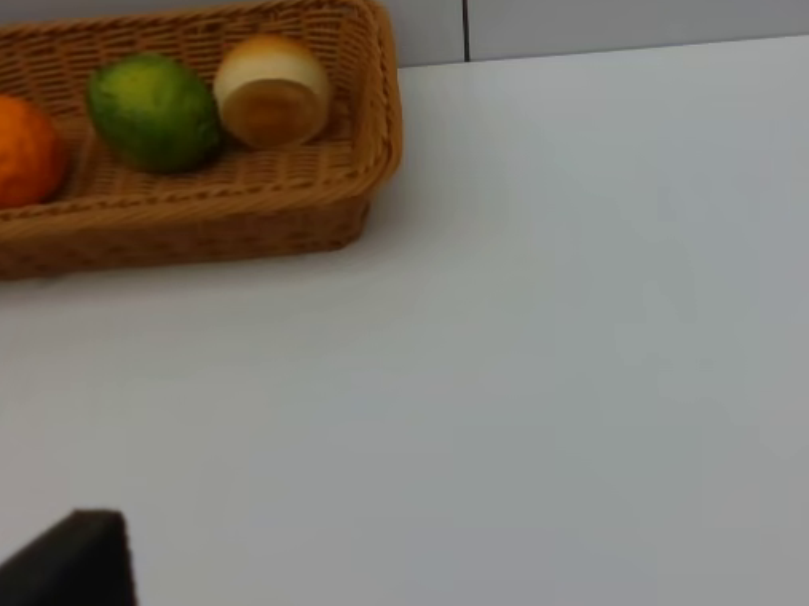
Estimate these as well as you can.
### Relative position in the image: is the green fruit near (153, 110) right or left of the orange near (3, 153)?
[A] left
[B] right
B

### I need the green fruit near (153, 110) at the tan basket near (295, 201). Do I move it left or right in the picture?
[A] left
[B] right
B

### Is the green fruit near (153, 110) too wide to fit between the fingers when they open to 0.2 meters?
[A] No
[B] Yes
A

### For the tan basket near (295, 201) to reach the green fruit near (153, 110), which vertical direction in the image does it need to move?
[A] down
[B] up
B

